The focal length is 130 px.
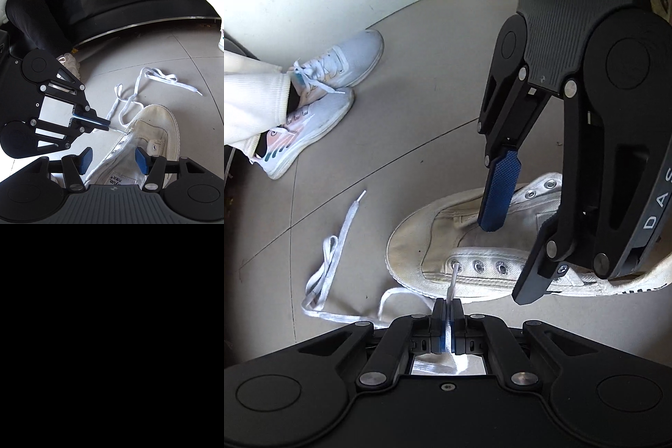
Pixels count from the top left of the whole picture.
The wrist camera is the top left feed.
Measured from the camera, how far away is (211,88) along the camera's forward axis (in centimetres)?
24.2

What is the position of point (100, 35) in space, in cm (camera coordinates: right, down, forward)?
(-5.1, -31.9, 46.6)

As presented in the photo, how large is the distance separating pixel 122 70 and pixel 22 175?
1.328 ft

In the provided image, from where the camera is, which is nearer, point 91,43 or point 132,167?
point 132,167

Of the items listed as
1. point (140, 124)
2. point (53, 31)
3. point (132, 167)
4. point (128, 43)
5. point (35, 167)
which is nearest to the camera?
point (35, 167)

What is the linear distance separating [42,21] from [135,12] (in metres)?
0.354

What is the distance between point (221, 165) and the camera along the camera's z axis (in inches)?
5.68

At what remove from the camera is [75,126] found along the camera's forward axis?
16.7 centimetres

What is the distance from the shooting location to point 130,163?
15.7 cm

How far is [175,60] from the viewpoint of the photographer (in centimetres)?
35.1

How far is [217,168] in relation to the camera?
0.146 metres

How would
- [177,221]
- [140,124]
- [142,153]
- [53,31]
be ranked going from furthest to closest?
[53,31], [140,124], [142,153], [177,221]

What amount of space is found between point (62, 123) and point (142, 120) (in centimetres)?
23.6

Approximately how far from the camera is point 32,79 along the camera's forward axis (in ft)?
0.396

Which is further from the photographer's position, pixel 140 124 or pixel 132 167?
pixel 140 124

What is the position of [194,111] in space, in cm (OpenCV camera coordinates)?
(17.0, -0.3, 22.8)

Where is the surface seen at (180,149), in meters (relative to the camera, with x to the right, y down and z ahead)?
(0.120, 0.065, 0.196)

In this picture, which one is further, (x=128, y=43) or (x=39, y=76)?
(x=128, y=43)

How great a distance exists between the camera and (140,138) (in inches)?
7.79

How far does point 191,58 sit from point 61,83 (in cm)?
39.7

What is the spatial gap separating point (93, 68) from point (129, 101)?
0.896 feet

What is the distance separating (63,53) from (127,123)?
394mm

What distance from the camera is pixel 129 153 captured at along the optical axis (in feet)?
0.544
